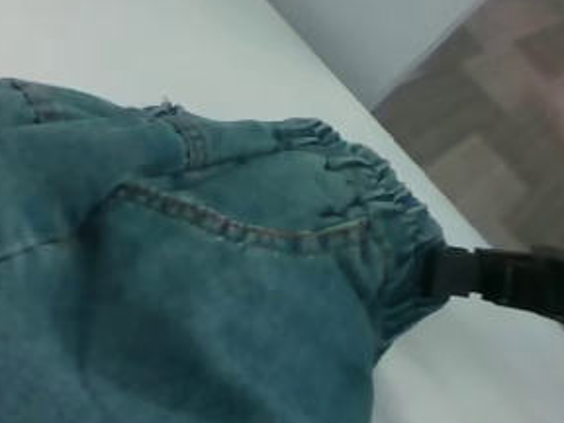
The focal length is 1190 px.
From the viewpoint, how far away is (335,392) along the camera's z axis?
41.3 cm

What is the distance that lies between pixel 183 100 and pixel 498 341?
0.21 meters

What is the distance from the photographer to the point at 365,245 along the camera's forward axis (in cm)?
44.2

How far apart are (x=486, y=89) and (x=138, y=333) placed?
3.25 metres

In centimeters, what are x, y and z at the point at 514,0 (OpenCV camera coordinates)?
(90.7, -82.4, 466.4)

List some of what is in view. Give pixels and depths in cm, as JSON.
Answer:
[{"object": "shorts", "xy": [382, 220], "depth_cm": 45.2}]

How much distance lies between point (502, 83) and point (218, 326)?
3.42m

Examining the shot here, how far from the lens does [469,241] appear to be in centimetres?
70.7

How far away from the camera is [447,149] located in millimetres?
2929

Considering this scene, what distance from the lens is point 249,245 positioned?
0.41m

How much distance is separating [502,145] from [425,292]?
112.21 inches

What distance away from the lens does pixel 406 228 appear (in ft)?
1.51

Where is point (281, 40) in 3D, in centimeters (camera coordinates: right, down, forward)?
(-0.1, -10.3, 71.7)

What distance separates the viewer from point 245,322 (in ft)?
1.29

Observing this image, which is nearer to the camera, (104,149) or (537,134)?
(104,149)

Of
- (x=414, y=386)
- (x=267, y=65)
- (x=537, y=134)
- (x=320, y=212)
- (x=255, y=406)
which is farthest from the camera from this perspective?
(x=537, y=134)

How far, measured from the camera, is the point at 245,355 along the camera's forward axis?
1.271 feet

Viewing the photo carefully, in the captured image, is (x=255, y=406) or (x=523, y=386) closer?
(x=255, y=406)
